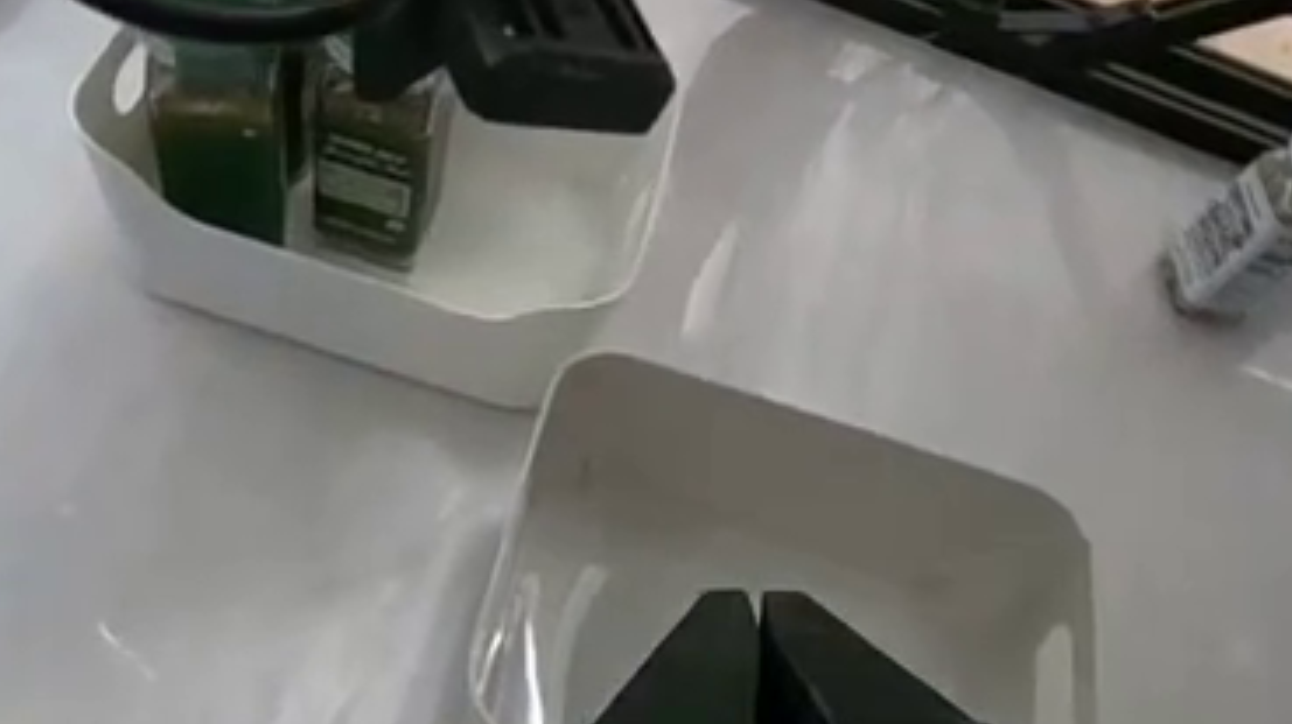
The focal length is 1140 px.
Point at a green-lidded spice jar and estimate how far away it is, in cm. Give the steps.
Pixel: (383, 141)
Edge pixels: (315, 144), (443, 166)
Apparent size = √((443 - 315)² + (166 - 144)²) = 130 px
Physical size ≈ 4.5 cm
Depth = focal length × physical size / apparent size = 1140 × 4.5 / 130 = 39.5 cm
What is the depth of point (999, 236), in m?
0.577
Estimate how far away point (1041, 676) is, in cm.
38.8
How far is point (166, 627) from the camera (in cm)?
37.1
